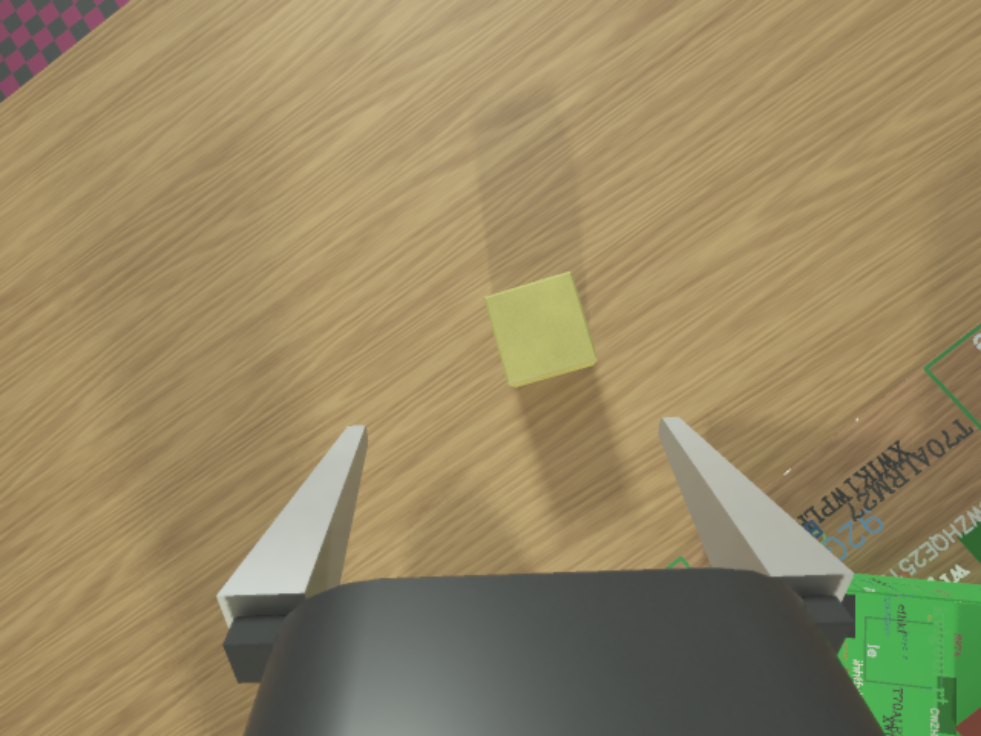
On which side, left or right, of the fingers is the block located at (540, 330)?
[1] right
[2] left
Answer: [1] right
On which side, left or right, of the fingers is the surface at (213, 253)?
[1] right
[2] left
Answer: [2] left
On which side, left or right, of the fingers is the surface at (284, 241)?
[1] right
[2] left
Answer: [2] left
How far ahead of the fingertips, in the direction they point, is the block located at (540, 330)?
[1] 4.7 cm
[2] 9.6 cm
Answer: [2] 9.6 cm
